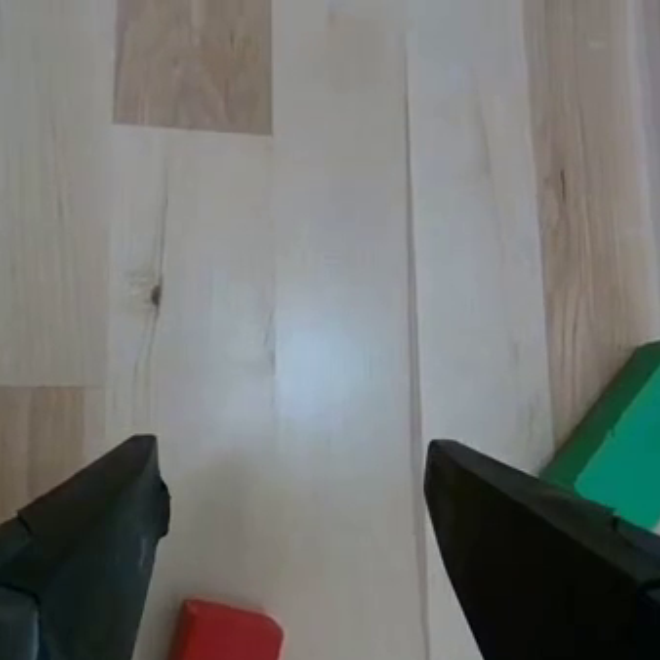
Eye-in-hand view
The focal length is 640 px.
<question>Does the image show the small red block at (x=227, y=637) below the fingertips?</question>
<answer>yes</answer>
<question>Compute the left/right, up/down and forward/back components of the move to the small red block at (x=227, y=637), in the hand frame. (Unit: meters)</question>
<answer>0.014 m to the left, 0.062 m down and 0.023 m forward</answer>
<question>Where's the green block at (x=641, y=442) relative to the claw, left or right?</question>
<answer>right</answer>
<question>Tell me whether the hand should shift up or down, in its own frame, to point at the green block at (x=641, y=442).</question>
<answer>down</answer>
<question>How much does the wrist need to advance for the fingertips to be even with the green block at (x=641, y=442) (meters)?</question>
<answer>0.065 m</answer>
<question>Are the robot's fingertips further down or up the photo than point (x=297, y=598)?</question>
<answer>up</answer>
